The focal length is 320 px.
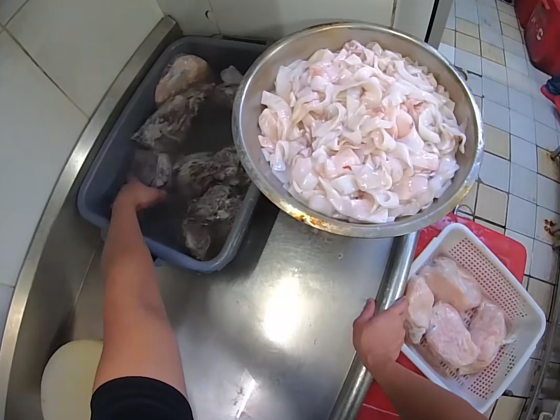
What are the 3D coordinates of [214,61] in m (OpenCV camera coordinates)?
(-0.158, -0.358, 0.711)

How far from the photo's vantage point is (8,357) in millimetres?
445

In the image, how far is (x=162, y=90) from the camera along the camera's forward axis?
2.223ft

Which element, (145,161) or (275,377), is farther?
(145,161)

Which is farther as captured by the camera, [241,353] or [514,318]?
[514,318]

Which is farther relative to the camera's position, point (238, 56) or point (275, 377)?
point (238, 56)

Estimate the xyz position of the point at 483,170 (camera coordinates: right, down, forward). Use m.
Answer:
(1.084, -0.212, 1.468)

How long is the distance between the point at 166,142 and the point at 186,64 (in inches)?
7.59

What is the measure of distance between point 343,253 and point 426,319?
30.8 cm

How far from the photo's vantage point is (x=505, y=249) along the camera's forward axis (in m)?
0.792

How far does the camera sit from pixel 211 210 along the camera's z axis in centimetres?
58.4

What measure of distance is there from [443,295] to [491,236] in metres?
0.271

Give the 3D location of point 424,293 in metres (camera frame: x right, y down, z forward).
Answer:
(0.339, 0.196, 0.686)

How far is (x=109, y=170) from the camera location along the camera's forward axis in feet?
2.036

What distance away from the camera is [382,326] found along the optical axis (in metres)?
0.515

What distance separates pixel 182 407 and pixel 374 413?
63.2cm

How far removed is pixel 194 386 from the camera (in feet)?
1.884

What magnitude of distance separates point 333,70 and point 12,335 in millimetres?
812

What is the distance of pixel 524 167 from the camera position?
1.418m

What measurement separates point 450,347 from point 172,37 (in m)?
1.064

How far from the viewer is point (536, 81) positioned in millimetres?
1592
